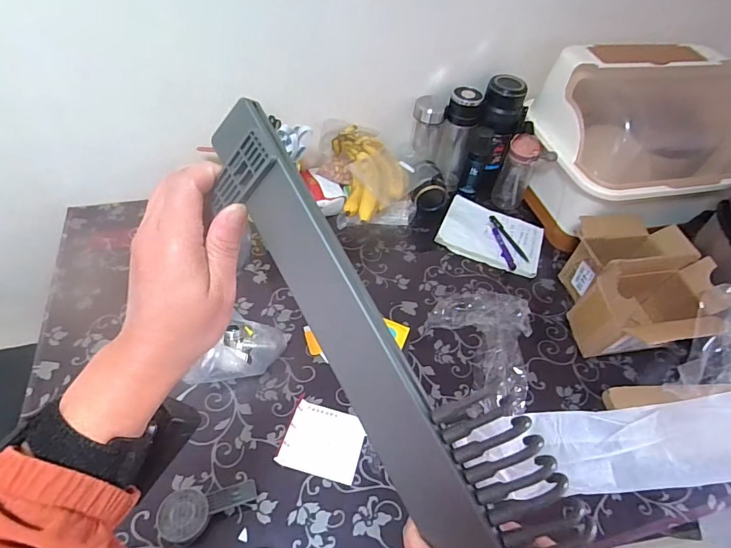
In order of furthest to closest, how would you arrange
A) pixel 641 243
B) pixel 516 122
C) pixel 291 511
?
pixel 516 122 → pixel 641 243 → pixel 291 511

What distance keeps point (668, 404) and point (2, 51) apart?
1.375 meters

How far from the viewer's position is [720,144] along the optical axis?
814mm

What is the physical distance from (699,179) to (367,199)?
0.614 meters

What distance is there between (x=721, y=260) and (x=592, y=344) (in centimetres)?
25.5

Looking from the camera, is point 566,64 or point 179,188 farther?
point 566,64

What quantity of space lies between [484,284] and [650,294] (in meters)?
0.293

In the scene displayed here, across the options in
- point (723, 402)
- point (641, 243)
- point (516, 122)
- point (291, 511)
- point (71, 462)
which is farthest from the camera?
point (516, 122)

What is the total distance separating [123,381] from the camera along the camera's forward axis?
25.0cm

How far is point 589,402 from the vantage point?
2.293 feet

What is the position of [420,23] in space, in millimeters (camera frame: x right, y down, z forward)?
(110, -499, 875)

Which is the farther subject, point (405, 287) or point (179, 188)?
point (405, 287)

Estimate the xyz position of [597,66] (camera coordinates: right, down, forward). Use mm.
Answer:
(425, -380, 801)

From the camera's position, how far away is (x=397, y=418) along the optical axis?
0.223 meters

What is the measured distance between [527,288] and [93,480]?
30.59 inches

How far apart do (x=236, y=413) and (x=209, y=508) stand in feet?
0.447

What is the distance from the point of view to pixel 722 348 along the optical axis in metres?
0.700

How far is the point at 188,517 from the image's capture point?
1.739 feet

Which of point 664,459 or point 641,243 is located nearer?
point 664,459

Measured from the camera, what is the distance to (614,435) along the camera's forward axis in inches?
24.82

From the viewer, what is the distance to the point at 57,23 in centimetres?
91.0

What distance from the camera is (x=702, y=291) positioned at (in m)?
0.683

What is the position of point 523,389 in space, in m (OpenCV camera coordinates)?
(0.248, 0.181, 0.679)
